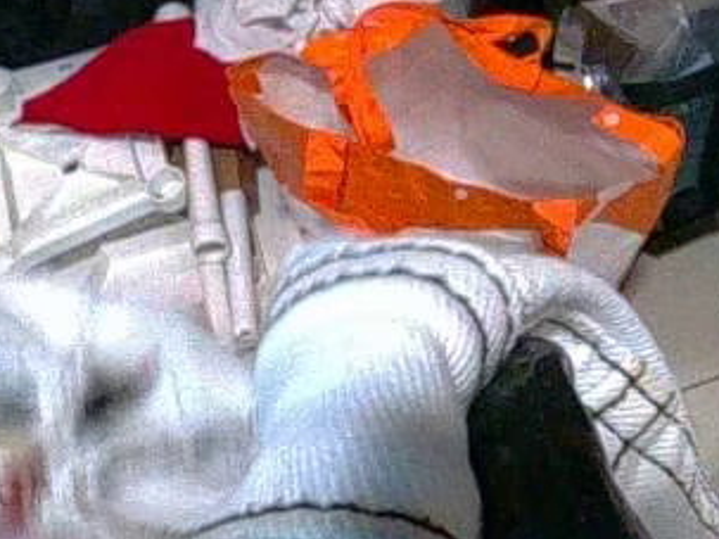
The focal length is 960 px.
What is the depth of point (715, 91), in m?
0.949
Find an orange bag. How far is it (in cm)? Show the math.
Location: (414, 117)
Endpoints: (235, 100), (680, 149)
Apparent size = sqrt((680 - 235)^2 + (149 - 100)^2) = 448 px
Real size: about 38.0 cm
Depth = focal length * real size / apparent size = 960 * 38.0 / 448 = 81.4 cm
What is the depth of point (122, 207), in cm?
106.7
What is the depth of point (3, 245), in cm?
109.2
